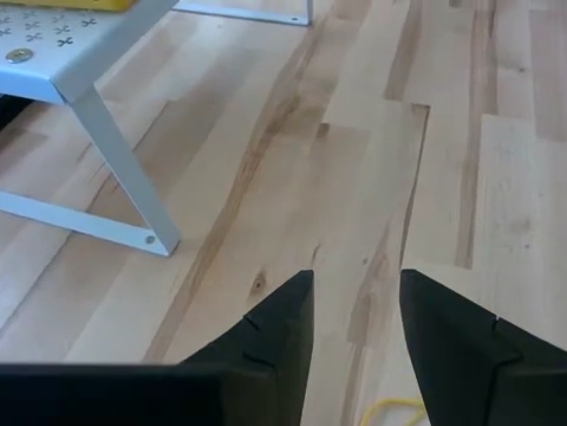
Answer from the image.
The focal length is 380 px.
depth to the point at (235, 365) = 6 centimeters
range the point at (128, 331) to the point at (53, 253) = 9 centimeters
measured depth of the point at (128, 331) = 24 centimeters
the point at (443, 56) / the point at (2, 257) distance = 41 centimeters
the point at (212, 157) distance to camera = 32 centimeters
the point at (2, 257) range from camera = 28 centimeters
